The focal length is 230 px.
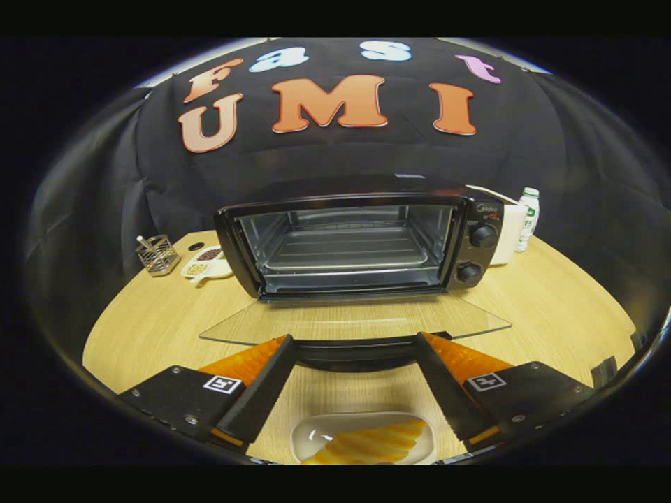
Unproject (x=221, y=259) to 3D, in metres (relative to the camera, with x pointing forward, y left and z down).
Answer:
(0.523, 0.287, 0.020)

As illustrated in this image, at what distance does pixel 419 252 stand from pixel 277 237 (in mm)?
251

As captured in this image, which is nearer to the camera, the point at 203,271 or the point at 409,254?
the point at 409,254

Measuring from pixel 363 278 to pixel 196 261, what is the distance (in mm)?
467

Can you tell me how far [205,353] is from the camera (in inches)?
10.52

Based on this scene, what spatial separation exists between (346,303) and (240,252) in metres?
0.179

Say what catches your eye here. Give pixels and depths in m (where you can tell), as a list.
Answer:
- white dish (305, 436)
- lowered door (354, 323): 0.302 m
- yellow ridged food (371, 443)
- black toaster oven (357, 242): 0.396 m

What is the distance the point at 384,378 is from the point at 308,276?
0.633ft

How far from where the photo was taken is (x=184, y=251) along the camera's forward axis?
0.663 m

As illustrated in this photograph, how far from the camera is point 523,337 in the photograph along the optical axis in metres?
0.210

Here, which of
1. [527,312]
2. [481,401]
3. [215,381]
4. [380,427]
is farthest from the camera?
[527,312]

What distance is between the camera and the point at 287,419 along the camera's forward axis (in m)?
0.174

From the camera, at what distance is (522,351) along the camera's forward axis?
192 mm

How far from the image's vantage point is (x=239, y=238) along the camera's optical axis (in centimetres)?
29.2

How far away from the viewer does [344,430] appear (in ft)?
0.494

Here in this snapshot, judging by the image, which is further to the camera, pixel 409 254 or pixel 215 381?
pixel 409 254

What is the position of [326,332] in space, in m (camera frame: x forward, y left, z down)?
(0.291, 0.014, 0.124)

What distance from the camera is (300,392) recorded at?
207 millimetres
